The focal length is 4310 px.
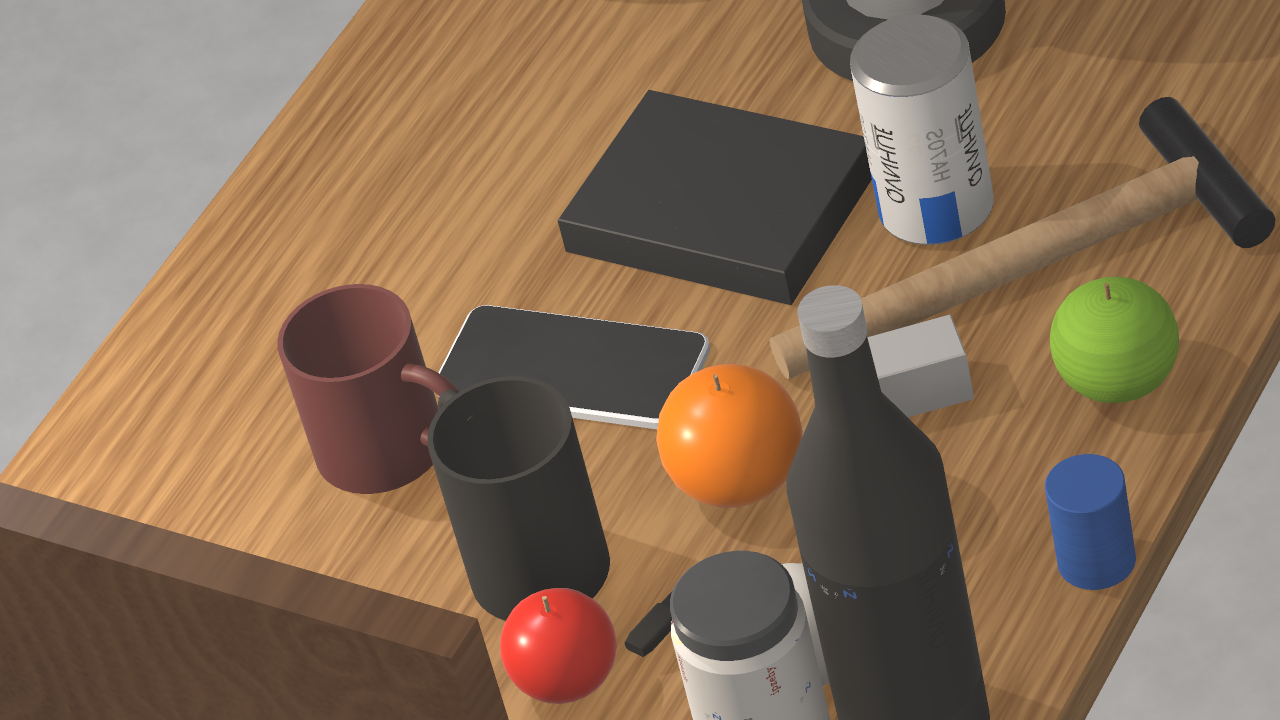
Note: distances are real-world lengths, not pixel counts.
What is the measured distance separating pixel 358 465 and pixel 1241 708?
1.126 m

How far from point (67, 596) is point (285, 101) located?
2.347 meters

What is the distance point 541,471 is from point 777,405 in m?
0.146

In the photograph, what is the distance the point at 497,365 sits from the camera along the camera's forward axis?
2.413 meters

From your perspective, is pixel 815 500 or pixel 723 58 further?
pixel 723 58

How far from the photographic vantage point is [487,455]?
7.515ft

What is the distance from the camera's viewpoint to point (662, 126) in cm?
250.1

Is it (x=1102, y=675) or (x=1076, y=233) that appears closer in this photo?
(x=1102, y=675)

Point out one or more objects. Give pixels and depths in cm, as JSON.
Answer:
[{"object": "phone", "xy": [578, 360], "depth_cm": 240.5}, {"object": "cylinder", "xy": [1090, 521], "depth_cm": 219.2}]

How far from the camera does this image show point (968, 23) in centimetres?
250.9

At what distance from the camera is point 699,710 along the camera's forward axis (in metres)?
2.115

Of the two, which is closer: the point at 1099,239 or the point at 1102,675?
the point at 1102,675

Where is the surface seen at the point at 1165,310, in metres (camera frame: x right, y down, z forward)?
(0.280, -0.026, 2.293)

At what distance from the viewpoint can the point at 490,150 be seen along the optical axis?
2.554 m

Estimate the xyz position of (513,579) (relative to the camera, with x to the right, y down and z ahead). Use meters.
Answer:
(-0.066, 0.115, 2.259)

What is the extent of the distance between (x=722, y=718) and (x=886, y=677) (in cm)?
8.3

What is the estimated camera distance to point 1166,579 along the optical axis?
11.098 ft

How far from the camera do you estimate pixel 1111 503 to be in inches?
86.18
